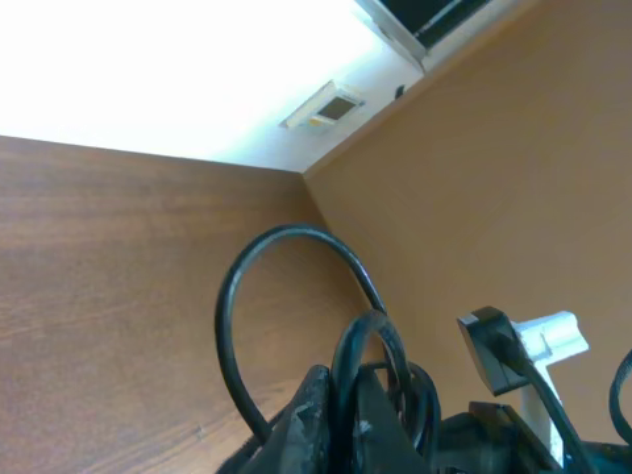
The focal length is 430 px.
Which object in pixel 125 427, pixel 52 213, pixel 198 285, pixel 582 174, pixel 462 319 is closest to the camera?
pixel 462 319

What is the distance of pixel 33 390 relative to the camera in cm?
42.1

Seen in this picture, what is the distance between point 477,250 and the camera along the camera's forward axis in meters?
0.852

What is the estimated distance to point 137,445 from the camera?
0.462m

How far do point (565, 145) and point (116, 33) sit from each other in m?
0.737

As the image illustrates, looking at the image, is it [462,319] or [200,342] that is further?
[200,342]

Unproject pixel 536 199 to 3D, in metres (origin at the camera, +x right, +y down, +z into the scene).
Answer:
(0.424, -0.072, 0.789)

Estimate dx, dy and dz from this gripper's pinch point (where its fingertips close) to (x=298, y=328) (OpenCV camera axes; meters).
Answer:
(-0.036, 0.125, 0.655)

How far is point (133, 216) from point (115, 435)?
0.283 metres

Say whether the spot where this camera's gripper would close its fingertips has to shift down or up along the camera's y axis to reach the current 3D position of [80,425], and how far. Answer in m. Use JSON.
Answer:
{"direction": "down", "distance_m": 0.151}

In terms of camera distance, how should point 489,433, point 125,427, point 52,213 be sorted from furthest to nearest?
point 52,213, point 125,427, point 489,433

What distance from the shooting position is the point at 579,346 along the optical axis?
205mm

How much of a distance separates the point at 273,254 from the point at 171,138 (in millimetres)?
264

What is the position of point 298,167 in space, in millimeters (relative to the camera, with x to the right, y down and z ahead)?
(-40, -163, 1018)

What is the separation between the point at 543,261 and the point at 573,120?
0.268 m

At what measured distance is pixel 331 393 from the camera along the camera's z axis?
8.1cm

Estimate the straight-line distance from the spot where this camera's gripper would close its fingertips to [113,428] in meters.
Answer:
0.449

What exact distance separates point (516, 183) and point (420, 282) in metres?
0.284

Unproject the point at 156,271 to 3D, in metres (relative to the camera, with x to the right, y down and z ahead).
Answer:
(-0.213, 0.047, 0.591)

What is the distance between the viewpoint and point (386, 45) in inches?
28.52

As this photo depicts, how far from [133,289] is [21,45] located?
11.18 inches

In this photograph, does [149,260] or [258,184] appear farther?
[258,184]

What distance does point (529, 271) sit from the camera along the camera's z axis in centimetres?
79.9

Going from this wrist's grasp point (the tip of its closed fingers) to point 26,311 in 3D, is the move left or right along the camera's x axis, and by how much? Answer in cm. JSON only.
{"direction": "left", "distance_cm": 29.7}

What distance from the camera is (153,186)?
26.29 inches

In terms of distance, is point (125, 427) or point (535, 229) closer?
point (125, 427)

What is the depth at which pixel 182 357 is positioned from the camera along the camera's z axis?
0.556 m
